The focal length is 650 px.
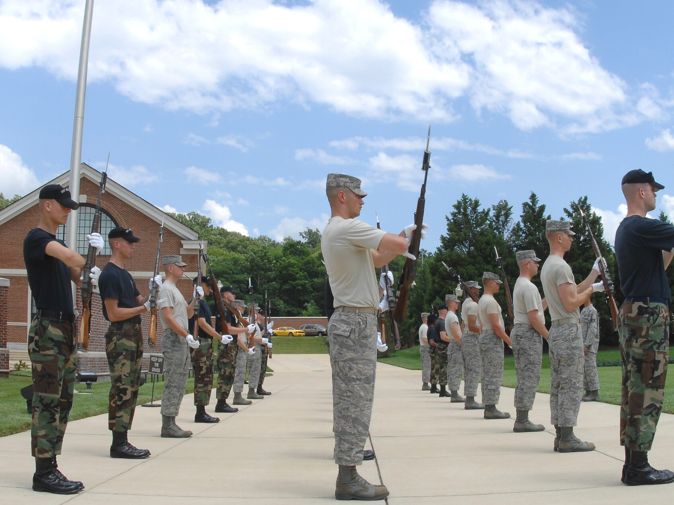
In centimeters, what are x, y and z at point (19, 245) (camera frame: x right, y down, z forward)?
(-1827, -42, 3797)

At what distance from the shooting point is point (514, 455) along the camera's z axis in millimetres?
6267

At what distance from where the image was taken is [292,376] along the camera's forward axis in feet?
84.0

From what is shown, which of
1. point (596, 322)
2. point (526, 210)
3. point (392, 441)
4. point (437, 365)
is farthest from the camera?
point (526, 210)

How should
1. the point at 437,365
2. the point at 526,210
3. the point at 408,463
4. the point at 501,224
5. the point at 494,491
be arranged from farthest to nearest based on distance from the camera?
the point at 501,224
the point at 526,210
the point at 437,365
the point at 408,463
the point at 494,491

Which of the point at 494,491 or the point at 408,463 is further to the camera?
the point at 408,463

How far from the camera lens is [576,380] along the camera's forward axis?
6303 millimetres

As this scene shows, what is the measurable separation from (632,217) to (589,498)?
213 centimetres

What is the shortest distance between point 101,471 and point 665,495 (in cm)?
453

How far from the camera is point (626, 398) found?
15.8 ft

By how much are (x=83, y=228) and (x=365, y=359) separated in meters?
35.0

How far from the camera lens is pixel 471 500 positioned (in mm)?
4466

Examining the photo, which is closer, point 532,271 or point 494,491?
point 494,491

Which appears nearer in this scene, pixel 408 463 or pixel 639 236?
pixel 639 236

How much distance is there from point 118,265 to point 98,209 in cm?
121

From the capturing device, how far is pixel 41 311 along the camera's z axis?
16.6ft

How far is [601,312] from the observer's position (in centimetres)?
3644

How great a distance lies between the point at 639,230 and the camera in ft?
15.8

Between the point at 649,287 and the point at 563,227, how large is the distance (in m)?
2.08

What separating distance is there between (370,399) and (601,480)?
190cm

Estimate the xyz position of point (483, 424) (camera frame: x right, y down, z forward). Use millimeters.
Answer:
(2062, 2413, 9067)

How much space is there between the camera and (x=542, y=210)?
135ft

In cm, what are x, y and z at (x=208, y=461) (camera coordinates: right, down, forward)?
(-126, 206, 643)
